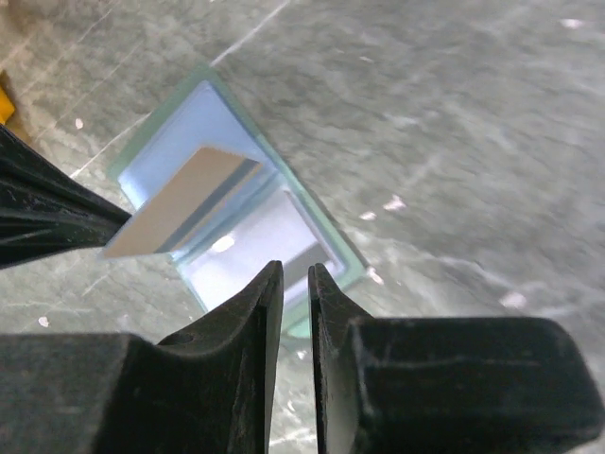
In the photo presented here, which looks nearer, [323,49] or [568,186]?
[568,186]

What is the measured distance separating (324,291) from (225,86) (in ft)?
0.547

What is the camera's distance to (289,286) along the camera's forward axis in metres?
0.218

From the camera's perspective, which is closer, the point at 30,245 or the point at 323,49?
the point at 30,245

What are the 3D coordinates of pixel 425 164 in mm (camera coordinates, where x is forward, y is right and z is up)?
(195, 61, 32)

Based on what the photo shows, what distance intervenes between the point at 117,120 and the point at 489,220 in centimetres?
24.2

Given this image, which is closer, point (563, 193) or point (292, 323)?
point (563, 193)

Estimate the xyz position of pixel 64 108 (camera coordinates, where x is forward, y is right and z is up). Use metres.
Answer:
(0.266, -0.177, 0.084)

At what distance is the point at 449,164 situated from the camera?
0.629ft

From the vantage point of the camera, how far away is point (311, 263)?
0.215m

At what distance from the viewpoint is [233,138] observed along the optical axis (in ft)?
0.734

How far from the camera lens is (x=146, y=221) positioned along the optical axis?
184mm

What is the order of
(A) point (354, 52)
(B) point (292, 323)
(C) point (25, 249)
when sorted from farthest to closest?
(B) point (292, 323) > (A) point (354, 52) > (C) point (25, 249)

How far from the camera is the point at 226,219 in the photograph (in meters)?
0.232

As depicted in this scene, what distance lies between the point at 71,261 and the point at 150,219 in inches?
5.51

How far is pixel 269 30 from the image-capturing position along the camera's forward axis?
8.41 inches

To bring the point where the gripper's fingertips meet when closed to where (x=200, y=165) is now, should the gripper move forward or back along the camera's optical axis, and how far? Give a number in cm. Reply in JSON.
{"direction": "forward", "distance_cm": 3.0}

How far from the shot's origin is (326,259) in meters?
0.215

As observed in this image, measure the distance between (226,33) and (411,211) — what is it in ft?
0.499

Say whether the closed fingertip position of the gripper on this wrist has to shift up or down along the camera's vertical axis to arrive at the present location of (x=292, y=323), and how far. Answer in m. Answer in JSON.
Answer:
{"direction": "down", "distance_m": 0.042}

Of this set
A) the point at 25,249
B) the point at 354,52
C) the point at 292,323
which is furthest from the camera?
the point at 292,323

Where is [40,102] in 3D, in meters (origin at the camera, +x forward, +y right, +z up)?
(0.272, -0.200, 0.090)

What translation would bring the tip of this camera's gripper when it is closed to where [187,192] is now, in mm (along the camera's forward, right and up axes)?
(39, -59, 33)

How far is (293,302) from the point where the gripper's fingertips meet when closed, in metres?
0.076

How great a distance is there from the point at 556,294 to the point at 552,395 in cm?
18.5

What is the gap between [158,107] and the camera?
241 mm

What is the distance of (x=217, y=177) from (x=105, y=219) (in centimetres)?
5.9
